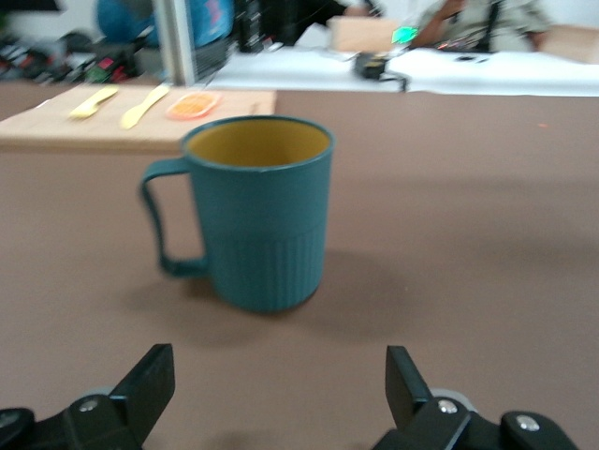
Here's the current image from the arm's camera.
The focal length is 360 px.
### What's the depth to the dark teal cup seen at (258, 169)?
The depth is 170 millimetres.

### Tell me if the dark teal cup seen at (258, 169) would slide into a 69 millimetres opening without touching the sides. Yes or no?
no

